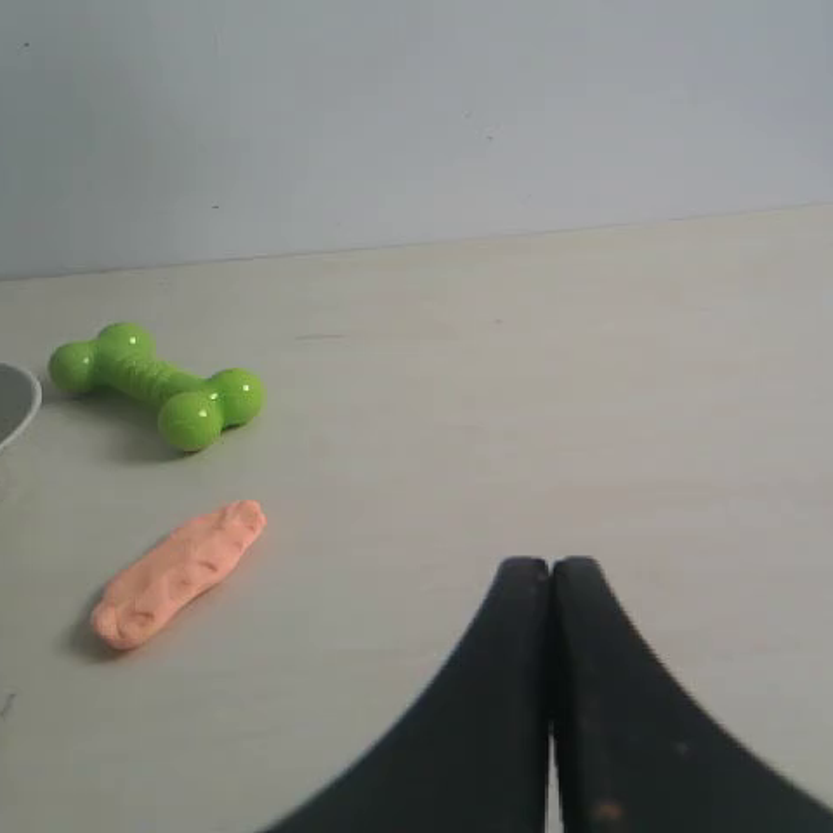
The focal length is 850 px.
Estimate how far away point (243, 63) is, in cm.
59.3
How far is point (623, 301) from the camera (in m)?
0.591
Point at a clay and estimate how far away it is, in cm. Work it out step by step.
Position in the image: (177, 575)
Edge pixels: (98, 635), (259, 505)
Size in pixels = sqrt((259 - 98)**2 + (635 - 505)**2) = 207 px
Real size ~ 8.5 cm
Depth = focal length * real size / size in pixels = 850 * 8.5 / 207 = 34.9 cm
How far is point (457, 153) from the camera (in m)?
0.648
